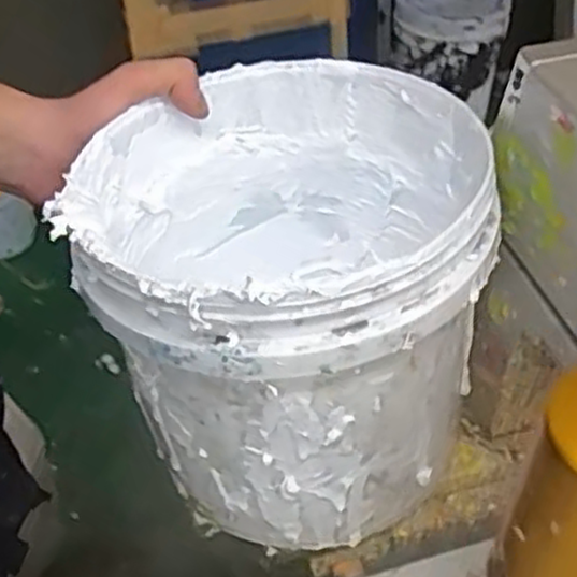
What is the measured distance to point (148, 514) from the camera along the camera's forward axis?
167.1cm

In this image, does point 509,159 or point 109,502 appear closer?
point 509,159

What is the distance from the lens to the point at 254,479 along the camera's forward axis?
43.1cm

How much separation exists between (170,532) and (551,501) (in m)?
1.589

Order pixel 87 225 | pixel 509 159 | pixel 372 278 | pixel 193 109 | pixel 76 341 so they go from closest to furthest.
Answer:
pixel 372 278 < pixel 87 225 < pixel 509 159 < pixel 193 109 < pixel 76 341

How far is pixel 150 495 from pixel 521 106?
1.439 m

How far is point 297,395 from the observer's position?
0.382 metres

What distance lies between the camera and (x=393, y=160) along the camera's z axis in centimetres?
51.1

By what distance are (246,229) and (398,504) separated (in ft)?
0.694

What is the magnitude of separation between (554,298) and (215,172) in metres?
0.226

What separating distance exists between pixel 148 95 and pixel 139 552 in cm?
129.9

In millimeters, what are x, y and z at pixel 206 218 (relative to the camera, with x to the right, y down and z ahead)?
(-53, -46, 543)

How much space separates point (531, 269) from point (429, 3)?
201.9cm

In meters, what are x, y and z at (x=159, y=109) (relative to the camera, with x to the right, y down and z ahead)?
(-0.076, -0.105, 0.487)

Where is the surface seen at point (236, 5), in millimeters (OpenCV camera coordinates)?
(-133, -724, 2124)

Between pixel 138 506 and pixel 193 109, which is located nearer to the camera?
pixel 193 109

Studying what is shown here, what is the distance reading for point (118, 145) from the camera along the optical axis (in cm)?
47.0

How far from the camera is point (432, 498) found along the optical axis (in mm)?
521

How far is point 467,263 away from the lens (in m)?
0.385

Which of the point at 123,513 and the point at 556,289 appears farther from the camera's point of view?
the point at 123,513

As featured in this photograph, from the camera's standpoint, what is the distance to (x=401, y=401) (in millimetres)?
412

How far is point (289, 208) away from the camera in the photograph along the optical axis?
1.845ft

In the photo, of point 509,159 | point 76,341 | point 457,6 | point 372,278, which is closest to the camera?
point 372,278
